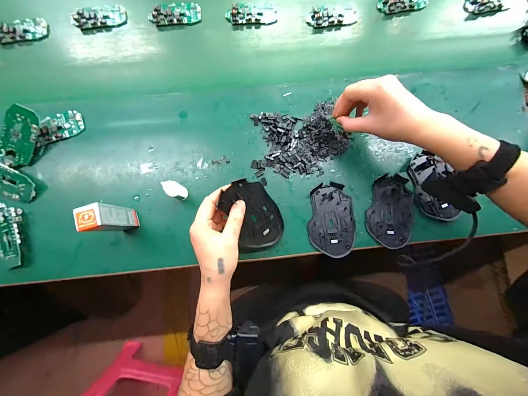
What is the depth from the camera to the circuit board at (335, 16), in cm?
44.0
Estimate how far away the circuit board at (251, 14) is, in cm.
43.9
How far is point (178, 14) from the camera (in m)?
0.429
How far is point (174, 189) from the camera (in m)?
0.334
